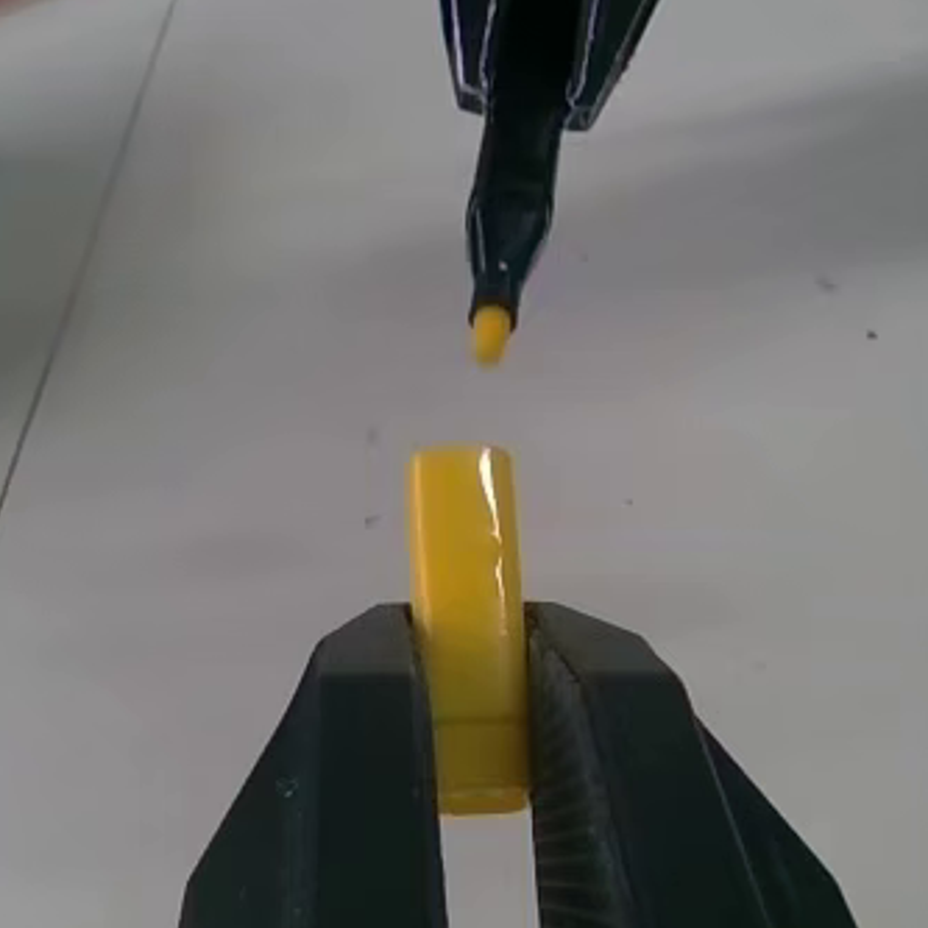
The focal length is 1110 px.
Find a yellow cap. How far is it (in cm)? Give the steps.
Location: (466, 606)
Edges: (459, 448), (476, 813)
Size in the image = sqrt((476 - 459)^2 + (813 - 448)^2) = 365 px
Physical size: about 3.3 cm
Depth = focal length * physical size / size in the image = 1110 * 3.3 / 365 = 10.0 cm
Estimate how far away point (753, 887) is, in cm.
6.4
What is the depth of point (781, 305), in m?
0.257
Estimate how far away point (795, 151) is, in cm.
28.6
